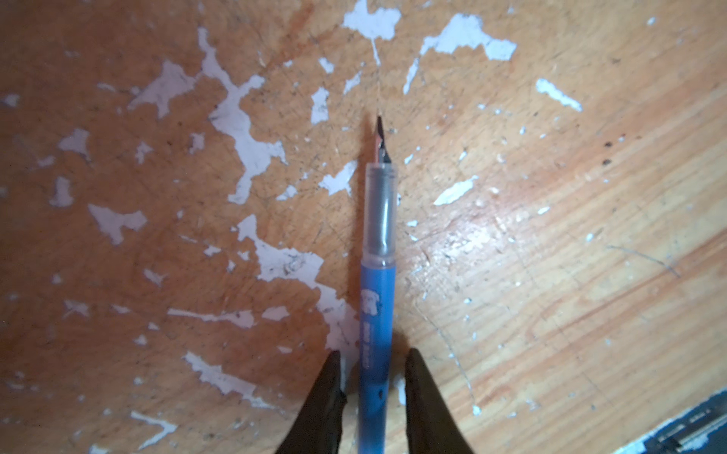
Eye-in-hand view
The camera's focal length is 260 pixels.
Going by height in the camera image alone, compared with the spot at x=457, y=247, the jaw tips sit lower.
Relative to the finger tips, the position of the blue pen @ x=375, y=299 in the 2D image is higher.
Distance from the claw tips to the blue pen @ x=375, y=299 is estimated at 0.03 m.
